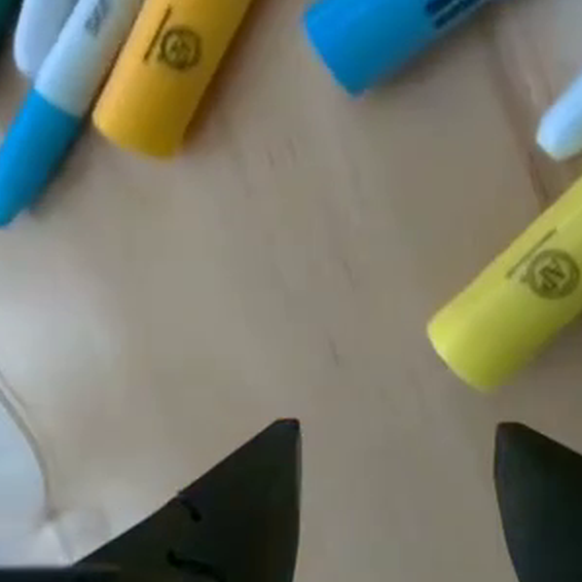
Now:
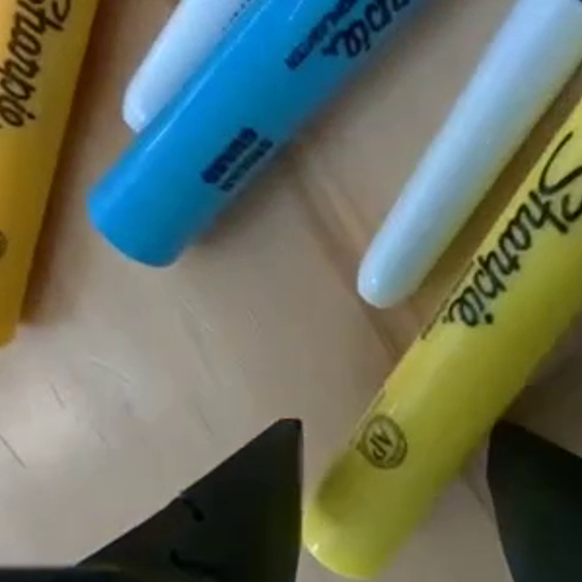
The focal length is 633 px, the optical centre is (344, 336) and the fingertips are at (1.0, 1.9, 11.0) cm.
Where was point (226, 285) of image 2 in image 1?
[398, 126]
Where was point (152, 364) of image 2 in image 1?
[305, 196]
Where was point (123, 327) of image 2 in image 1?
[281, 160]
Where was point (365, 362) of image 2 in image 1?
[518, 208]
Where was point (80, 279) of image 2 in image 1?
[246, 109]
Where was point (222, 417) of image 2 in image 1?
[364, 258]
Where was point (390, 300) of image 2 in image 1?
[567, 151]
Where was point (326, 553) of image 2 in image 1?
[451, 351]
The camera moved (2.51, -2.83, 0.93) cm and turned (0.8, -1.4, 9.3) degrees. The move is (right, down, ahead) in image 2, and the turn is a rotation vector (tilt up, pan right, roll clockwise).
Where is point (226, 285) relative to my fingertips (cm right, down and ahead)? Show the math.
Match in image 1: (398, 126)
Lens distortion: small
Corrected for the turn = (398, 126) rotated by (-0.8, 1.4, -9.3) degrees = (379, 128)
Disparity in y = 128 - 285 = -157 px
Pixels from centre = 128 - 336 = -208 px
Depth = (focal length * move down - pixels from centre * move ahead) / disparity = (633 * (-2.83) - (-208) * 0.93) / (-157) = (-1791.39 - (-193.44)) / (-157) = -1597.95 / (-157) = 10.2 cm
Right of the camera = (x - centre x) * depth / focal length = (226 - 344) * 10.2 / 633 = -1.9 cm
Down from the camera = (y - centre y) * depth / focal length = (285 - 336) * 10.2 / 633 = -0.8 cm
From the fingertips = (right, down, depth) - fingertips = (-1.9, -0.8, 10.2) - (1.0, 1.9, 11.0) = (-2.9, -2.7, -0.8) cm
Is that point where the fingertips would close? no
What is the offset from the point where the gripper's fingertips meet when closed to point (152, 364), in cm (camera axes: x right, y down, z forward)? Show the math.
Match in image 1: (305, 196)
Lens distortion: small
Corrected for the turn = (305, 196) rotated by (-0.8, 1.4, -9.3) degrees = (299, 212)
Disparity in y = 212 - 364 = -152 px
Pixels from centre = 212 - 336 = -124 px
Depth = (focal length * move down - pixels from centre * move ahead) / disparity = (633 * (-2.83) - (-124) * 0.93) / (-152) = (-1791.39 - (-115.32)) / (-152) = -1676.07 / (-152) = 11.0 cm
Right of the camera = (x - centre x) * depth / focal length = (152 - 344) * 11.0 / 633 = -3.3 cm
Down from the camera = (y - centre y) * depth / focal length = (364 - 336) * 11.0 / 633 = 0.5 cm
From the fingertips = (right, down, depth) - fingertips = (-3.3, 0.5, 11.0) - (1.0, 1.9, 11.0) = (-4.3, -1.4, 0.0) cm
Is that point where the fingertips would close? maybe
